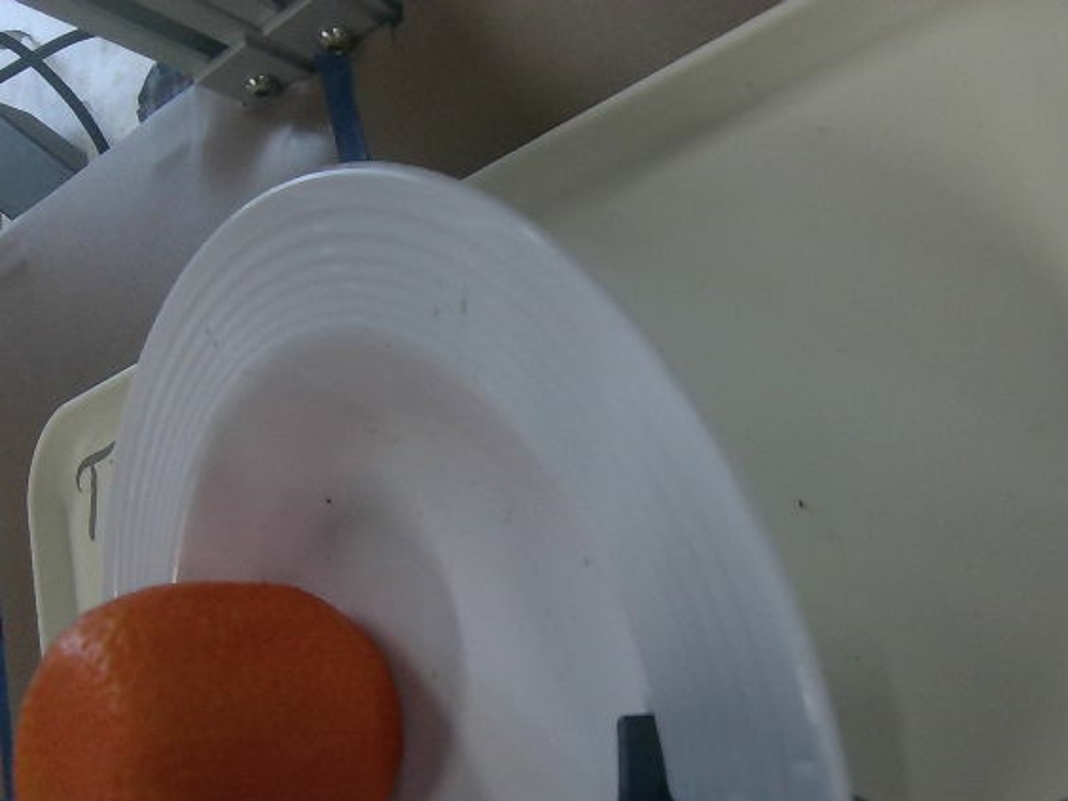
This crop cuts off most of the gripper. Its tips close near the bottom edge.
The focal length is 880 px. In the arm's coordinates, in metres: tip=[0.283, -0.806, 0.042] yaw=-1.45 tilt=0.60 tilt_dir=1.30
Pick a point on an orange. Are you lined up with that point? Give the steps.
Orange: at (213, 739)
Where the gripper would land, going straight down: (746, 745)
Error right in the picture ≈ -0.101 m
Error up in the picture ≈ 0.002 m
Picture right, in the arm's axes = (cos(yaw), sin(yaw)) = (cos(-1.45), sin(-1.45)) = (0.121, -0.993)
Picture up, in the arm's axes = (-sin(yaw), cos(yaw)) = (0.993, 0.121)
Move = error right × picture right + error up × picture up = -0.101 × (0.121, -0.993) + 0.002 × (0.993, 0.121) = (-0.010, 0.101) m
New position = tip + move = (0.283, -0.806) + (-0.010, 0.101) = (0.273, -0.705) m
Distance to move = √((-0.010)² + 0.101²) = 0.101 m
Lined up (within 0.02 m)? 0.101 ≥ 0.02, so no
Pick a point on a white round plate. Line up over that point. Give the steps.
White round plate: at (398, 415)
Where the gripper would land, going straight down: (746, 745)
Error right in the picture ≈ -0.057 m
Error up in the picture ≈ 0.070 m
Picture right, in the arm's axes = (cos(yaw), sin(yaw)) = (cos(-1.45), sin(-1.45)) = (0.121, -0.993)
Picture up, in the arm's axes = (-sin(yaw), cos(yaw)) = (0.993, 0.121)
Move = error right × picture right + error up × picture up = -0.057 × (0.121, -0.993) + 0.070 × (0.993, 0.121) = (0.063, 0.065) m
New position = tip + move = (0.283, -0.806) + (0.063, 0.065) = (0.346, -0.741) m
Distance to move = √(0.063² + 0.065²) = 0.091 m
Lined up already (within 0.02 m)? 0.091 ≥ 0.02, so no
